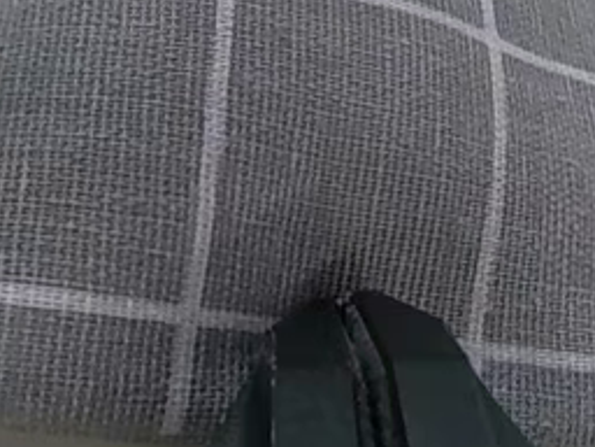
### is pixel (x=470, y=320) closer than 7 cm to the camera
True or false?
False

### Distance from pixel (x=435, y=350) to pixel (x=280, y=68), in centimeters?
About 3.6 cm

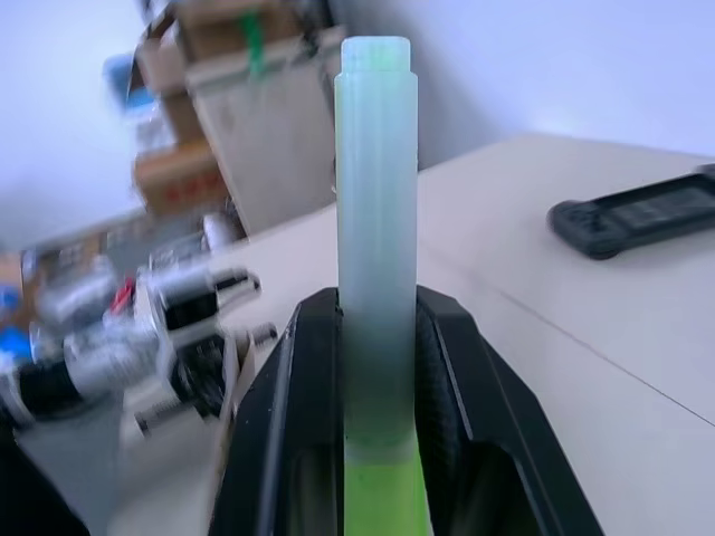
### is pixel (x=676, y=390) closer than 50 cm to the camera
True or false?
True

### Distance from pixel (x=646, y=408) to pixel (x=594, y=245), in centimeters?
About 19.6 cm

